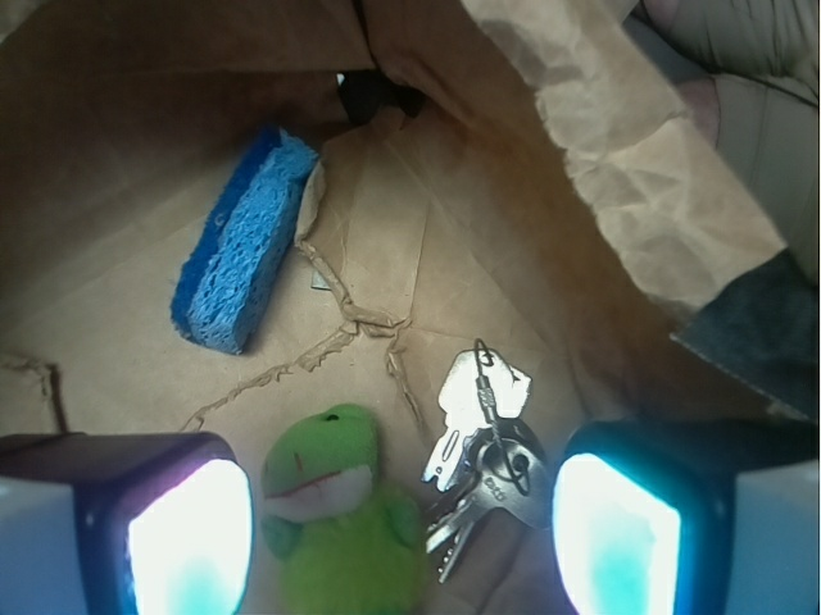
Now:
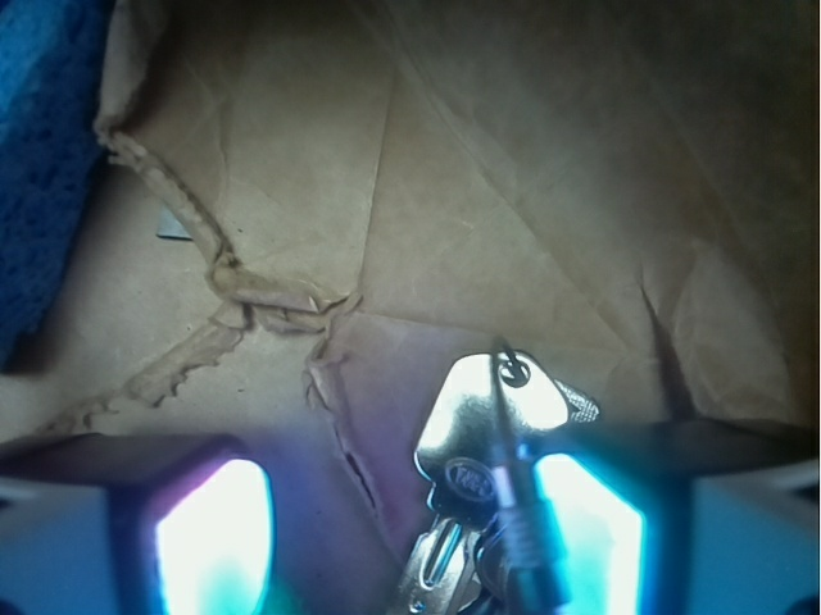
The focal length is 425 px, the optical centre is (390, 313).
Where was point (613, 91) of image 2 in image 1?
[539, 220]
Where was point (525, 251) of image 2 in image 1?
[496, 297]
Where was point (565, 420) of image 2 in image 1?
[511, 385]
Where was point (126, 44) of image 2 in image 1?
[309, 201]
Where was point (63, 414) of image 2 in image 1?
[266, 373]
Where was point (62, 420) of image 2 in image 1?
[265, 376]
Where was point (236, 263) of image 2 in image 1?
[351, 302]
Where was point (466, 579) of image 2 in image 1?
[462, 462]
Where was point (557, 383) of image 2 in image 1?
[509, 366]
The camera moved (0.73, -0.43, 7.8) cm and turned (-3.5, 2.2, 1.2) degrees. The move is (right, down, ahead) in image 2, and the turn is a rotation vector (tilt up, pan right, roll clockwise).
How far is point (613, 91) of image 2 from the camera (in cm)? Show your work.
Match in image 1: (539, 220)
Lens distortion: too large to triangulate
Depth ≈ 7.2 cm
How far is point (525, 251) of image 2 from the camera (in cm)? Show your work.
Match in image 1: (496, 297)
Lens distortion: small
Corrected for the turn = (496, 297) rotated by (3.5, -2.2, -1.2) degrees = (479, 269)
Disparity in x = 479 − 525 = -46 px
Pixels from centre = 479 − 390 = 89 px
Depth = (focal length × move right − pixels from centre × move ahead) ÷ disparity = (425 × 0.73 − 89 × 7.8) ÷ (-46) = (310.25 − 694.2) ÷ (-46) = -383.95 ÷ (-46) = 8.3 cm
